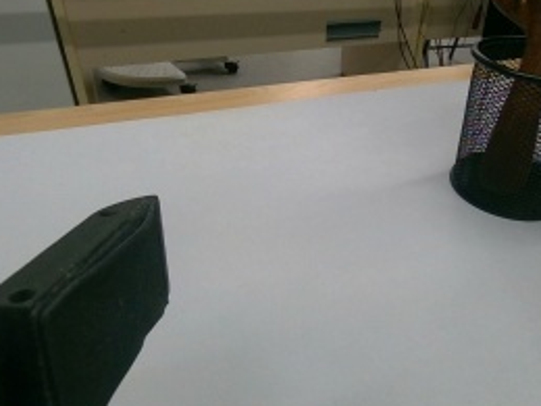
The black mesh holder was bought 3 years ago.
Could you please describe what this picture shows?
A pale tabletop with a wooden edge holds a black mesh holder with a brown object in it at the right, while a dark gripper part reaches in from the lower left and furniture and cables are visible in the background.
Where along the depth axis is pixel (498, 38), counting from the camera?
28.2 centimetres
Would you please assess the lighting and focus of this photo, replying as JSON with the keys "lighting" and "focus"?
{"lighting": "dim and fairly even", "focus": "slightly soft"}
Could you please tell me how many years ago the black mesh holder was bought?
3 years ago
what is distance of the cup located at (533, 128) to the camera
24.6 centimetres
